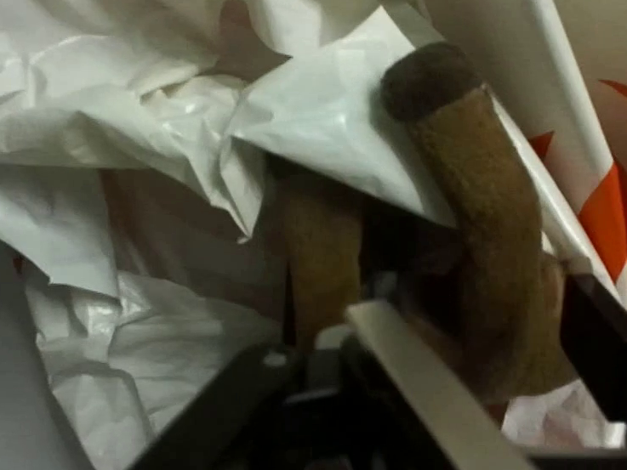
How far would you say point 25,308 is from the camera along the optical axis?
43.0 cm

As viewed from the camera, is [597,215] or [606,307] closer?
[606,307]

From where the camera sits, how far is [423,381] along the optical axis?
0.102 m

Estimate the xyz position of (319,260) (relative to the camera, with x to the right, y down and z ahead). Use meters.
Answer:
(0.002, 0.007, 0.165)

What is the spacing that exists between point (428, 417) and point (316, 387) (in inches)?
1.22

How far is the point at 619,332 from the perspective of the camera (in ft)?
0.430

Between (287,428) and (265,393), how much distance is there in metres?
0.011

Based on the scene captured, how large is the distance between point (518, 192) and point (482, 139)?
1.6 cm

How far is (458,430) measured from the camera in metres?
0.089

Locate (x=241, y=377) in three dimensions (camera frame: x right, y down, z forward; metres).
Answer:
(-0.013, 0.025, 0.112)

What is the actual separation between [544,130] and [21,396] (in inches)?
17.11

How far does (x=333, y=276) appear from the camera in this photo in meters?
0.165

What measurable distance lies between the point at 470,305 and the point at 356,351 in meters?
0.047

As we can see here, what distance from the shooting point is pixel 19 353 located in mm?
457

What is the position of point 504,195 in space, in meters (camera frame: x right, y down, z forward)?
(0.045, -0.009, 0.144)

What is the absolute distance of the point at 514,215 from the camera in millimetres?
146

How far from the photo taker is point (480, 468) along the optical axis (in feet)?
0.261

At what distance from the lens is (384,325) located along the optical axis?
0.425 ft
